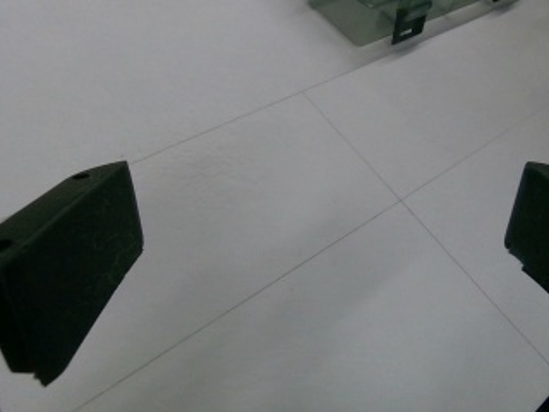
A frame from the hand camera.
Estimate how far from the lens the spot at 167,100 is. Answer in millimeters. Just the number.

222

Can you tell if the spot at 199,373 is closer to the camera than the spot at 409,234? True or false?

True.

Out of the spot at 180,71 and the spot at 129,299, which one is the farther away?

spot at 180,71

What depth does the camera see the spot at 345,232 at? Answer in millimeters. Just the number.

186

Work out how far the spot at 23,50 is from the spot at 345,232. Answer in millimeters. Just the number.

221

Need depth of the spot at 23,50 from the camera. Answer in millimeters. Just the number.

234

